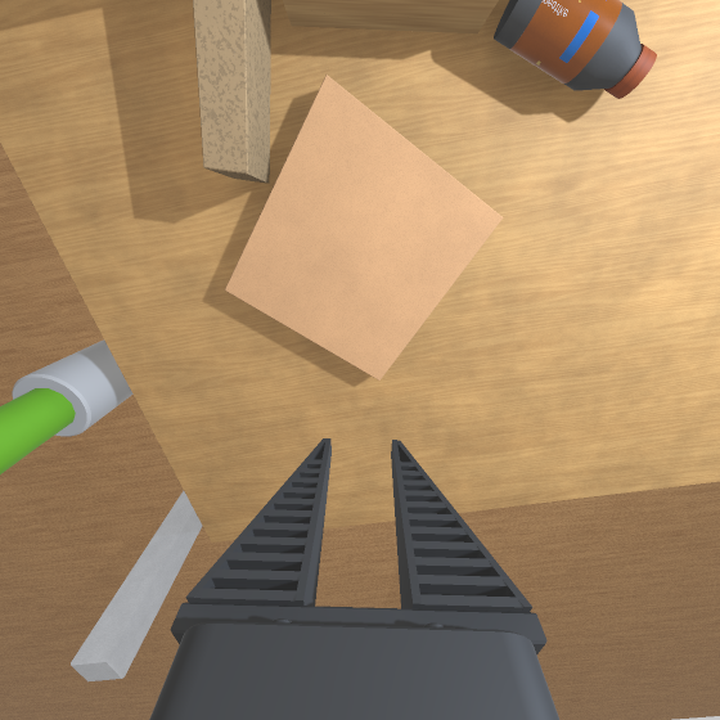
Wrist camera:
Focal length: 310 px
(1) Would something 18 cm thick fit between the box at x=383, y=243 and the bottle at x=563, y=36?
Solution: no
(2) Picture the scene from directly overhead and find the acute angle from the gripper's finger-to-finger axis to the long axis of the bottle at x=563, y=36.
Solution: 23 degrees
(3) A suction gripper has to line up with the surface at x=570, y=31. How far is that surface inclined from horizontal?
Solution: 30 degrees
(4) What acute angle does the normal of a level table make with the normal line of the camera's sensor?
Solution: 24 degrees
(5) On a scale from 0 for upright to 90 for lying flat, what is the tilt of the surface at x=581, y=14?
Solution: 82 degrees
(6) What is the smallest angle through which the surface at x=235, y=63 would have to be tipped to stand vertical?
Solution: 90 degrees
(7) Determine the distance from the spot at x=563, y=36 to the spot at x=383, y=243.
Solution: 19 cm
